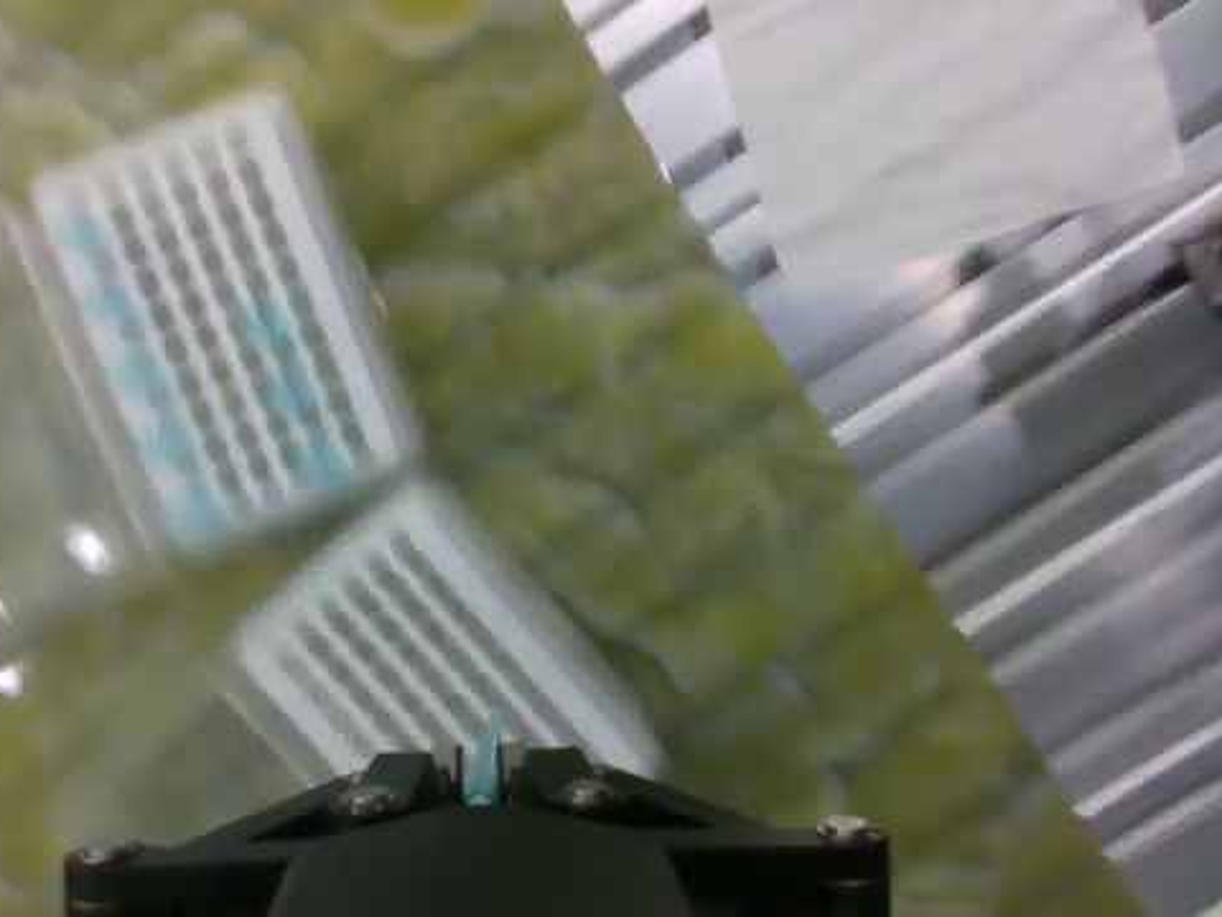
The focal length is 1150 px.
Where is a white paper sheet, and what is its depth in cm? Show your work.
Position in the image: (953, 118)
Endpoints: (747, 146), (1157, 54)
Size in the image = √((1157 - 747)² + (146 - 54)²) = 420 px
Physical size ≈ 14.2 cm
Distance from the camera = focal length × physical size / size in the image = 1150 × 14.2 / 420 = 38.9 cm
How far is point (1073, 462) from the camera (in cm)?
41.4
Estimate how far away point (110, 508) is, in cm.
45.3
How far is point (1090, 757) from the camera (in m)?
0.421
